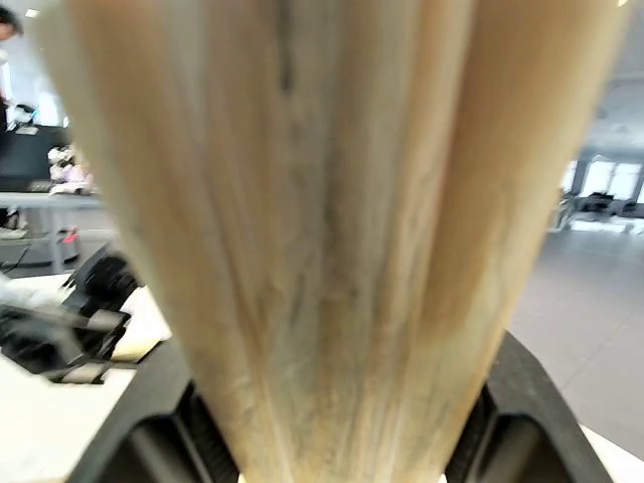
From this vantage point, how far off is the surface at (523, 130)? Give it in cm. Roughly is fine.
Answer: approx. 4 cm
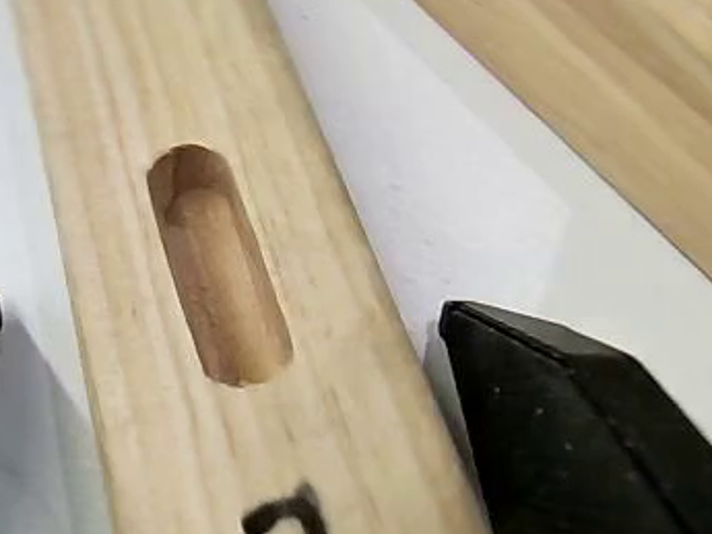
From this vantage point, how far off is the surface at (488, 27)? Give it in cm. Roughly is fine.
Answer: approx. 14 cm
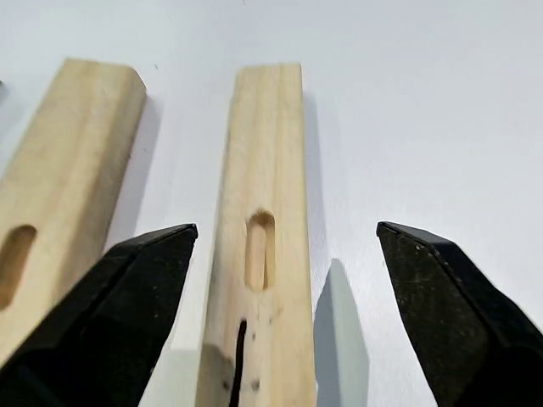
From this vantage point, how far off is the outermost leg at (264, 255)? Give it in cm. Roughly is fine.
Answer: approx. 11 cm
